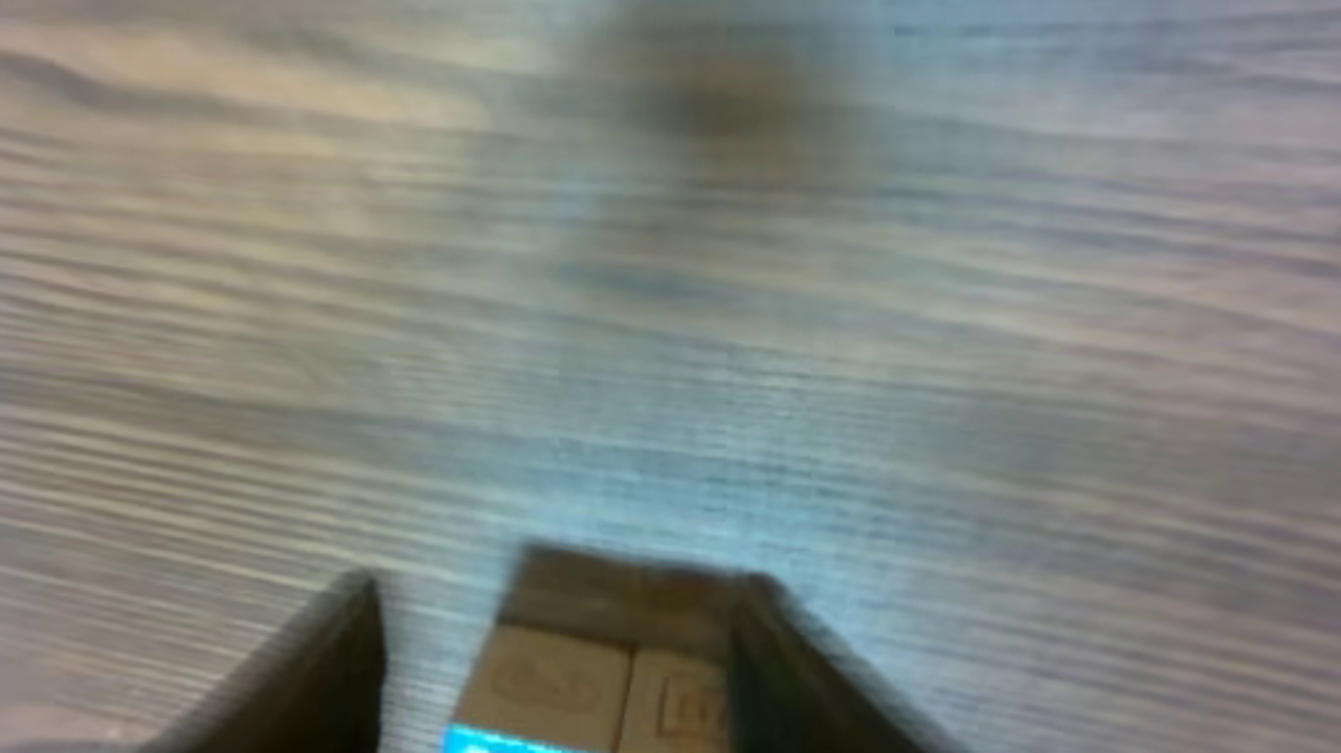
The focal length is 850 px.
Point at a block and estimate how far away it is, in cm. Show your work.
Position in the image: (539, 714)
Opposite edges: (459, 699), (617, 727)
Size in pixels = sqrt((617 - 459)^2 + (727 - 699)^2) = 160 px
Real size ≈ 2.9 cm
Depth = focal length * real size / size in pixels = 850 * 2.9 / 160 = 15.4 cm
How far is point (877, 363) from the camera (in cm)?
14.6
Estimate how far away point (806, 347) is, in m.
0.148
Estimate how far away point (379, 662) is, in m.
0.086
